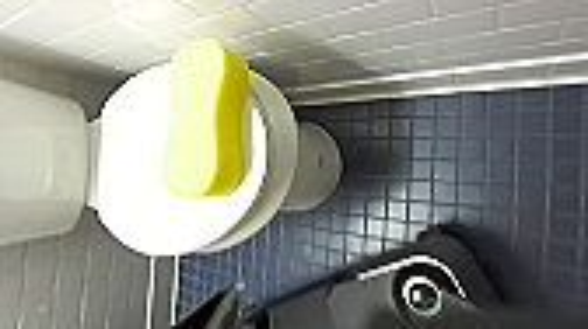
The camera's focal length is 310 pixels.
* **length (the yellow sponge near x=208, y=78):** 0.23 m
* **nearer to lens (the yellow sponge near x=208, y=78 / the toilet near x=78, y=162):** The yellow sponge
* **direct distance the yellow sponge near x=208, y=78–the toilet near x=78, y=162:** 0.47 m
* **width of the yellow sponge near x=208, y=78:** 0.10 m
